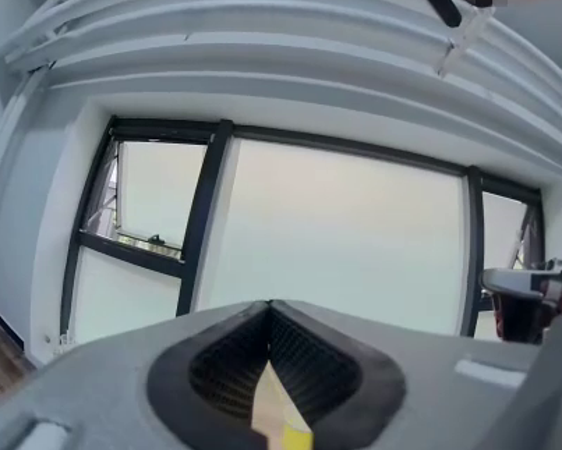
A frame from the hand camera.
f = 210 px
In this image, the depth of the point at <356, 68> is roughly 86.9 cm.
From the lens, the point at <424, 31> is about 56.8 cm away.
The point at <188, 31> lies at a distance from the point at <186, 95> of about 32.4 cm.
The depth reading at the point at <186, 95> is 91.6 cm.
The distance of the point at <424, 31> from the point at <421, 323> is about 150.5 cm.
